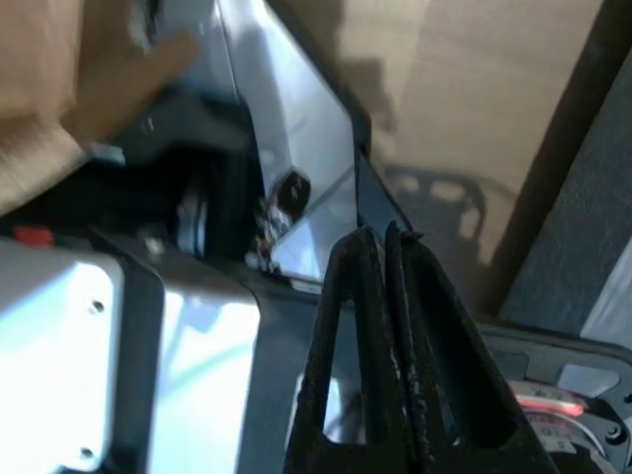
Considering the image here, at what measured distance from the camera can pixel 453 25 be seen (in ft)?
2.524

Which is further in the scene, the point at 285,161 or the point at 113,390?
the point at 285,161

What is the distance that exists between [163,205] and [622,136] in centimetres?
46.7

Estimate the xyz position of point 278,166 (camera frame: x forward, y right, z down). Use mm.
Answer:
(597, -38, -68)

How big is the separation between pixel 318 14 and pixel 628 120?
38.4cm

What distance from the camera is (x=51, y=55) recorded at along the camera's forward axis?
0.218 meters

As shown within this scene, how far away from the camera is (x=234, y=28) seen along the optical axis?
21.55 inches

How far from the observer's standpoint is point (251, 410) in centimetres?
35.0

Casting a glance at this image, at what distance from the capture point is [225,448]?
1.186ft

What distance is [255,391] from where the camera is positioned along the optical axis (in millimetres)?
345

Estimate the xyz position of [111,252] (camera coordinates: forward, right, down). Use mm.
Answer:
(359, -122, 9)

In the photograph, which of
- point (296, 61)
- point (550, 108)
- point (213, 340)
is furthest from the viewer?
point (550, 108)

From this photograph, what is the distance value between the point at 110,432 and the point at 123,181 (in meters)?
0.321

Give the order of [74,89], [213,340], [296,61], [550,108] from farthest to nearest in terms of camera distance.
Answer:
[550,108] → [296,61] → [213,340] → [74,89]

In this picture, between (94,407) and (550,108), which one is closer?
(94,407)

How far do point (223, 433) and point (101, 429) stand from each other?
81mm

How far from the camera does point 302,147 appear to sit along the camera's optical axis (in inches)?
22.95

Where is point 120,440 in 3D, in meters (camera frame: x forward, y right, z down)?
(0.376, -0.123, 0.128)

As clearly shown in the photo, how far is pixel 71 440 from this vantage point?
1.217ft

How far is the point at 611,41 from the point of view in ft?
2.490

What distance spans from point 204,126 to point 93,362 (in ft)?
0.963

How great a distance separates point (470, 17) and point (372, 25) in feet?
0.393

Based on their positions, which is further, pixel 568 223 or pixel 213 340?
pixel 568 223
